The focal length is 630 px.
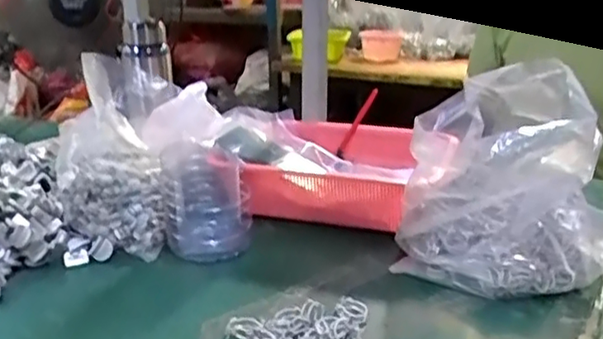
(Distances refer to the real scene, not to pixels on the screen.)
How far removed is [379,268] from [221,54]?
4.443 ft

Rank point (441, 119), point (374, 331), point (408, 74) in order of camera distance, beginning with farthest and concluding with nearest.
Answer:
point (408, 74) > point (441, 119) > point (374, 331)

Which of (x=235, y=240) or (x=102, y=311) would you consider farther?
(x=235, y=240)

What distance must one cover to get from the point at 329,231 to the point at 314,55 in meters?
0.245

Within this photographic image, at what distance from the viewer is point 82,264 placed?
2.256ft

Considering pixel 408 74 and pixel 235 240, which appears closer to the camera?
pixel 235 240

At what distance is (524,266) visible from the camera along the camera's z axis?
59.8cm

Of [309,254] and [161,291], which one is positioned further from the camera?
[309,254]

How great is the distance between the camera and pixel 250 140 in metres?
0.801

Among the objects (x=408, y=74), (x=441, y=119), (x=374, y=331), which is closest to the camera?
(x=374, y=331)

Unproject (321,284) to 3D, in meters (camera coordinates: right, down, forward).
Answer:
(0.021, 0.121, 0.666)

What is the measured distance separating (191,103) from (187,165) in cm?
9.5

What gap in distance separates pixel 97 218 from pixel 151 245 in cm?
6.7

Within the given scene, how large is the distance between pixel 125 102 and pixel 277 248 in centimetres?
37.7

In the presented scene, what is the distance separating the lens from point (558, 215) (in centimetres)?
63.4

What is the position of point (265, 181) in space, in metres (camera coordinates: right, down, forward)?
(-0.043, 0.014, 0.755)

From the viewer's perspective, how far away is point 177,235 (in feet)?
2.291

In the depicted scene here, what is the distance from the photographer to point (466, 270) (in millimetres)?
619

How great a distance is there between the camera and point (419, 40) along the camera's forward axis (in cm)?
156.3

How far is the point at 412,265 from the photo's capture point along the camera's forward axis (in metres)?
0.652

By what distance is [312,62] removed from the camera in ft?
2.802

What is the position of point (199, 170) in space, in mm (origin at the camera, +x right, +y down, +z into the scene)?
(-118, 1, 729)

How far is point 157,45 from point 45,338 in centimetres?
47.2
